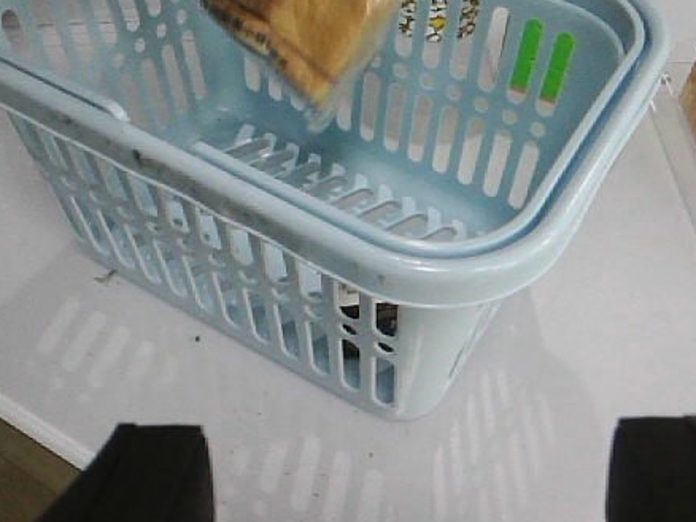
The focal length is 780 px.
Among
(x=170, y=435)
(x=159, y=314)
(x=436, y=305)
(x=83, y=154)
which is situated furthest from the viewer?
(x=159, y=314)

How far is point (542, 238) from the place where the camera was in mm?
280

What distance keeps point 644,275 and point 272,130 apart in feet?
0.912

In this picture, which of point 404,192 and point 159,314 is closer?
point 159,314

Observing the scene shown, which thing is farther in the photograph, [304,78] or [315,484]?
[315,484]

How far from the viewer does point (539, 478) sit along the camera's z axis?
0.420 m

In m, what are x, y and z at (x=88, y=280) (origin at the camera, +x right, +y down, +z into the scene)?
(-0.160, 0.012, 0.495)

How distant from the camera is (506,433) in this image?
43.6 cm

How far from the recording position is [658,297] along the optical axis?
0.497 metres

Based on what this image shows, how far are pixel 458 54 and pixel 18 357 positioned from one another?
0.310m

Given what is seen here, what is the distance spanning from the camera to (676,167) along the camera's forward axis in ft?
1.865

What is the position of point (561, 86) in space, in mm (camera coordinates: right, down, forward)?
(118, -96, 426)

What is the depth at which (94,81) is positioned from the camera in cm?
47.1

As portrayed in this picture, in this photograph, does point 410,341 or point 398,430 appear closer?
point 410,341

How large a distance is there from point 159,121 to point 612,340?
327 millimetres

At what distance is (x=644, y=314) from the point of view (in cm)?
48.8

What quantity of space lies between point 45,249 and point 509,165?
0.974 ft

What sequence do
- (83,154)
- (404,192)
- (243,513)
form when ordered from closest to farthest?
(83,154)
(243,513)
(404,192)

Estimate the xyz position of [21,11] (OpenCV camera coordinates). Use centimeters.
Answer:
(-16.2, -12.4, 40.5)

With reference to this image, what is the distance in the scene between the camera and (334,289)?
338mm

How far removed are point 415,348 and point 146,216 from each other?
0.496ft

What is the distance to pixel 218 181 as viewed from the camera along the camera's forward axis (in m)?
0.294

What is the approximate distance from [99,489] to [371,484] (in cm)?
34.4
